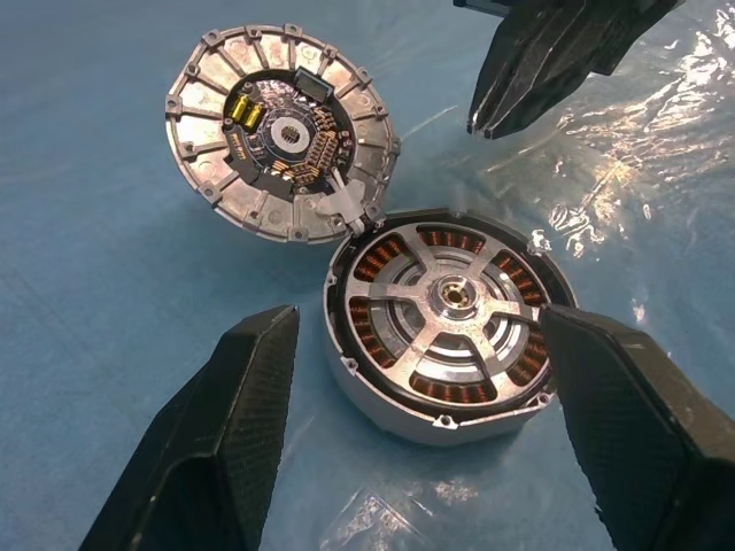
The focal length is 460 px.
The photo places the spot at pixel (263, 76) at a depth of 179 mm.
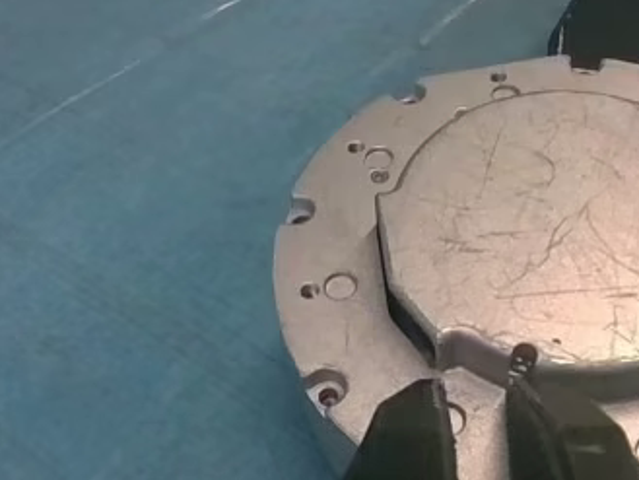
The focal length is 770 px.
The photo places the spot at pixel (538, 251) at a depth of 113 mm.
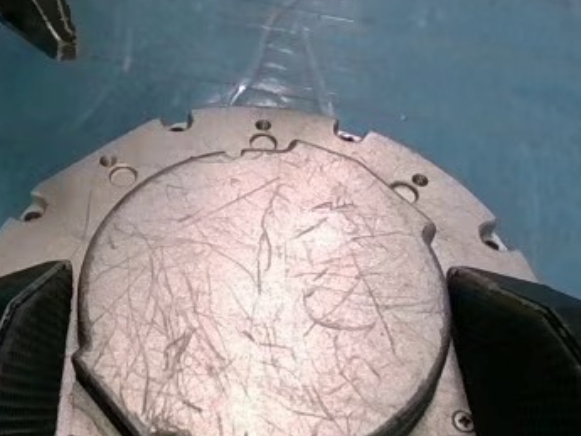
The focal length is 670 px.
The photo places the spot at pixel (85, 249) at a depth of 102 mm.
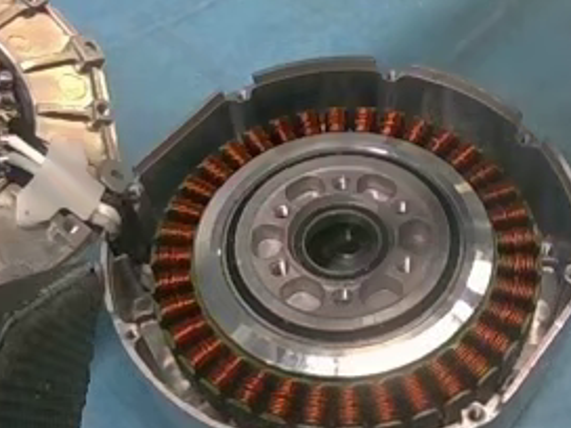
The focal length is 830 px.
The photo places the spot at pixel (320, 393) at a depth of 147 mm.
